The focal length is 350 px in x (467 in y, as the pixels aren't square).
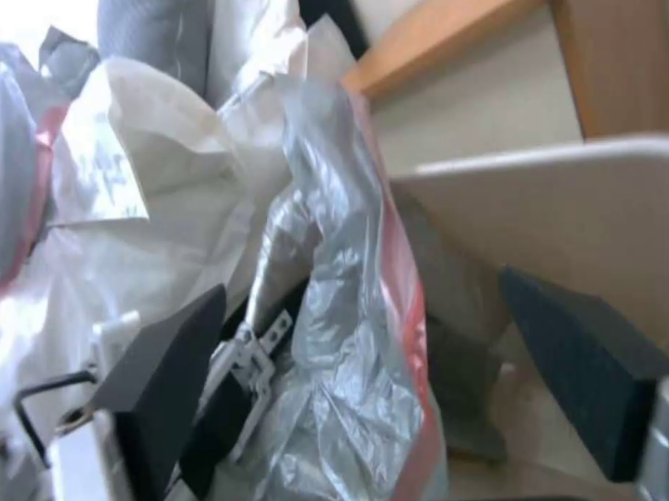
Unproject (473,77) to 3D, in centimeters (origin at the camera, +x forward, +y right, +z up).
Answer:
(34.6, 13.9, 13.0)

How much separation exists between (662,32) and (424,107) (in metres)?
0.36

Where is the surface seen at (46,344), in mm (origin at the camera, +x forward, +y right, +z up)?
(380, -315, -77)

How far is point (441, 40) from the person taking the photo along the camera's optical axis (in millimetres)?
325

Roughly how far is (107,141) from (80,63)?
49.0cm

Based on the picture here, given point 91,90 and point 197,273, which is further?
point 197,273

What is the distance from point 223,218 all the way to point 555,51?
40.6cm

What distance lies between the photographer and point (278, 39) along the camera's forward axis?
66.2 centimetres

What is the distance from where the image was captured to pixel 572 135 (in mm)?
320

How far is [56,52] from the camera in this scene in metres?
0.72

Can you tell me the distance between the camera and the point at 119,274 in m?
0.42

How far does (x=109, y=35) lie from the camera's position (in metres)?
0.62

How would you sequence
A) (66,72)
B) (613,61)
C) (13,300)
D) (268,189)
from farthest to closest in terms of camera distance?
(66,72), (268,189), (13,300), (613,61)

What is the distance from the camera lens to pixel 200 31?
0.67 meters

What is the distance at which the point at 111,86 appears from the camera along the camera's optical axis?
0.35 m

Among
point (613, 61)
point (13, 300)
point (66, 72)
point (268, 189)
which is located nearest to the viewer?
point (613, 61)

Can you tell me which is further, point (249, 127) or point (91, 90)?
point (249, 127)

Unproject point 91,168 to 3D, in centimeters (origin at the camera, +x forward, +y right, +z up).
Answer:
(39.8, -27.8, 7.1)

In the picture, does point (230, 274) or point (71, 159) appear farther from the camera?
point (230, 274)

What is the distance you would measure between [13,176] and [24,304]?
0.346ft

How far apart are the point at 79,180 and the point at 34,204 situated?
0.05m

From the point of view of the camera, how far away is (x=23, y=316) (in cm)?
38.1

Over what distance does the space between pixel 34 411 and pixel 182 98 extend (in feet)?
1.01
